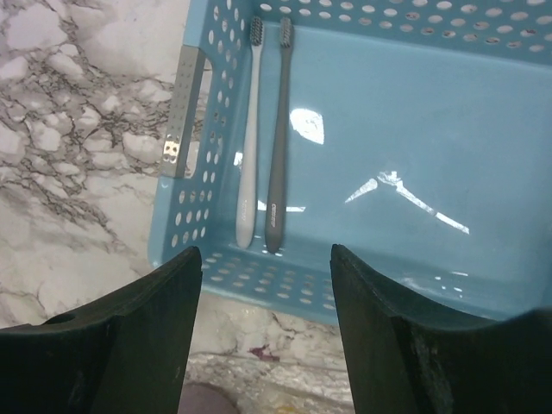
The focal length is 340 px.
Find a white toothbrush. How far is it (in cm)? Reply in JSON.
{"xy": [247, 181], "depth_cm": 27.6}
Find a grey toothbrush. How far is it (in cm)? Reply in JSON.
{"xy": [277, 185], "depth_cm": 27.4}
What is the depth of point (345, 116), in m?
0.270
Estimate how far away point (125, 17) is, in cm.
28.8
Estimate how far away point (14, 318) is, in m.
0.320
